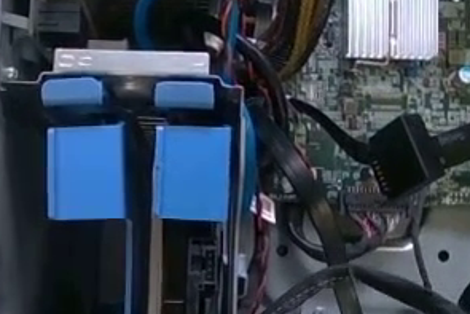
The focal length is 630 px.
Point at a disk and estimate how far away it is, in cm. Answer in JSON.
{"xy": [193, 174], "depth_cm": 17.4}
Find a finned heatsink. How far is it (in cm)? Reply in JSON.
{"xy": [394, 15], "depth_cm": 30.3}
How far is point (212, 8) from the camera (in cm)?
24.6
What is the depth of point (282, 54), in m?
0.24
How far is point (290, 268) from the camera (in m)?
0.32
